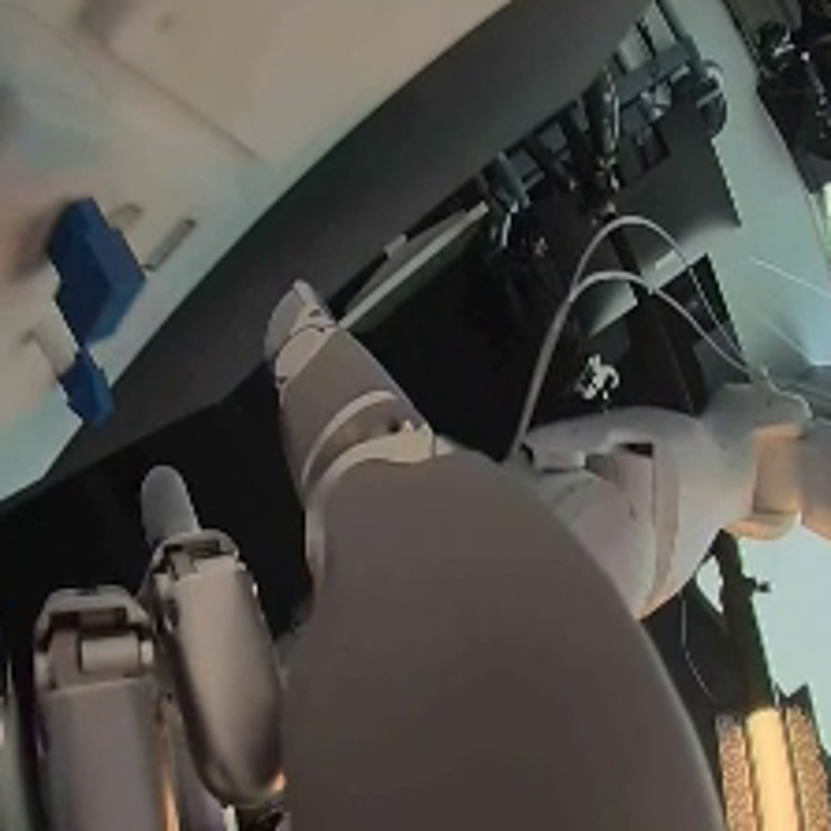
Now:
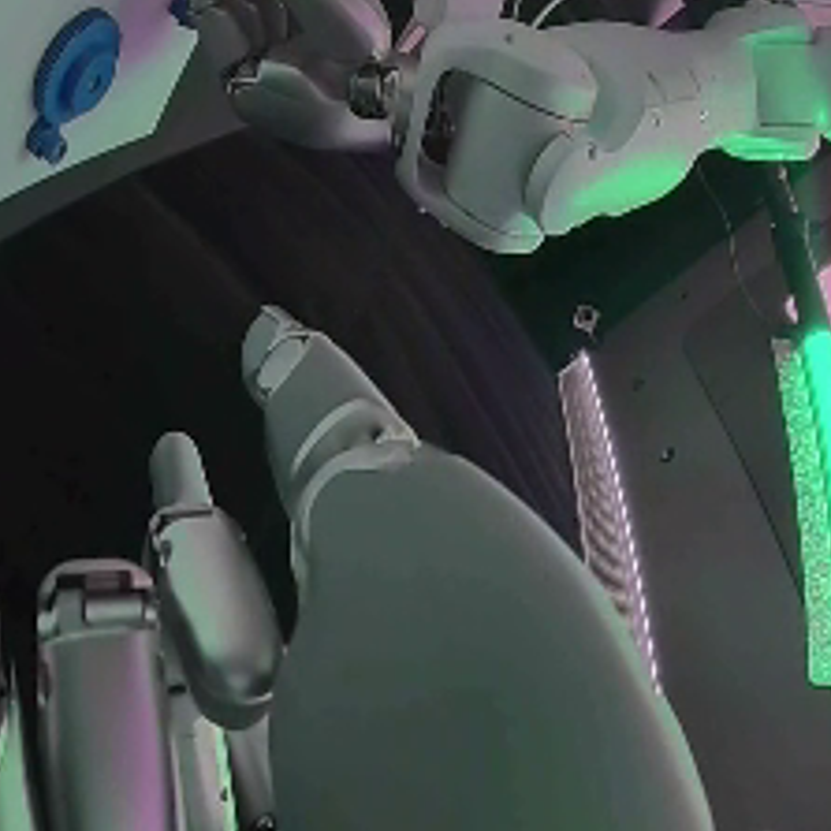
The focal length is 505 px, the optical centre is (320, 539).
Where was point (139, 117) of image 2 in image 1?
[18, 475]
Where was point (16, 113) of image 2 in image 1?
out of view
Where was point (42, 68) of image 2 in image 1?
out of view
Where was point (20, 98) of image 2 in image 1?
out of view
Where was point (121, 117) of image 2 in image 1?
out of view
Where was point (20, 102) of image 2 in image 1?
out of view
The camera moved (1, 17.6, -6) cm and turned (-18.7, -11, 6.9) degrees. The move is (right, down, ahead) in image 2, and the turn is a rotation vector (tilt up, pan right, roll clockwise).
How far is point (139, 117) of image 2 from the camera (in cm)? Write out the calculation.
Match in image 1: (18, 475)
Lens distortion: too large to triangulate
Estimated depth ≈ 35.0 cm
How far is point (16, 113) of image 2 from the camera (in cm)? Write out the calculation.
Match in image 1: out of view, so can't triangulate
Estimated depth ≈ 21.7 cm
